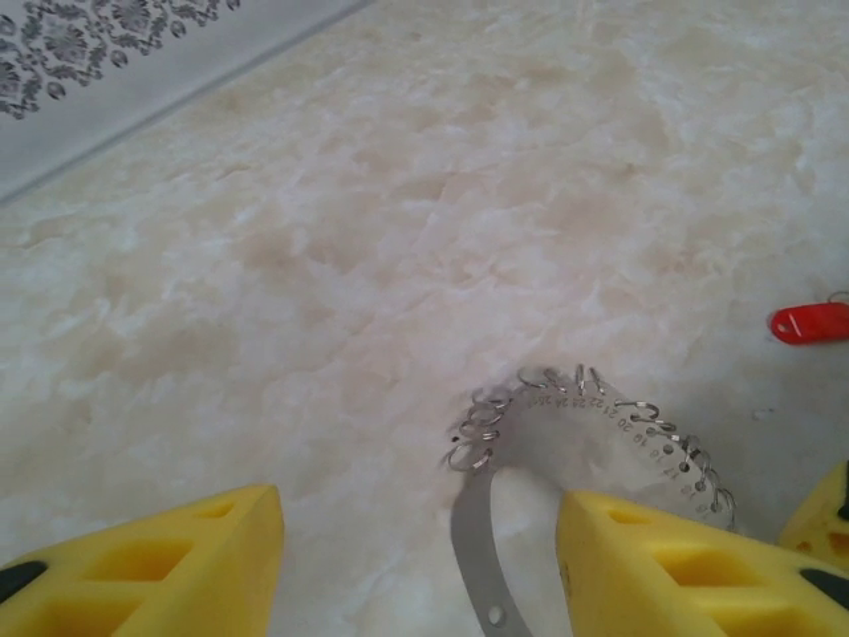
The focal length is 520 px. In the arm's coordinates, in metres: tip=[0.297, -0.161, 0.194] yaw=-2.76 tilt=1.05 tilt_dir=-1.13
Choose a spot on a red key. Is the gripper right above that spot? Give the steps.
Red key: pixel (820, 321)
Spot straight below the gripper: (455, 613)
Gap right in the picture ≈ 0.213 m
Gap up in the picture ≈ 0.144 m
Picture right, in the arm's axes = (cos(yaw), sin(yaw)) = (cos(-2.76), sin(-2.76)) = (-0.928, -0.372)
Picture up, in the arm's axes = (-sin(yaw), cos(yaw)) = (0.372, -0.928)
Move = gap right × picture right + gap up × picture up = 0.213 × (-0.928, -0.372) + 0.144 × (0.372, -0.928) = (-0.144, -0.213) m
Goal = tip + move = (0.297, -0.161) + (-0.144, -0.213) = (0.153, -0.374) m
Distance to move = √((-0.144)² + (-0.213)²) = 0.257 m
Lined up (within 0.02 m)? 0.257 ≥ 0.02, so no
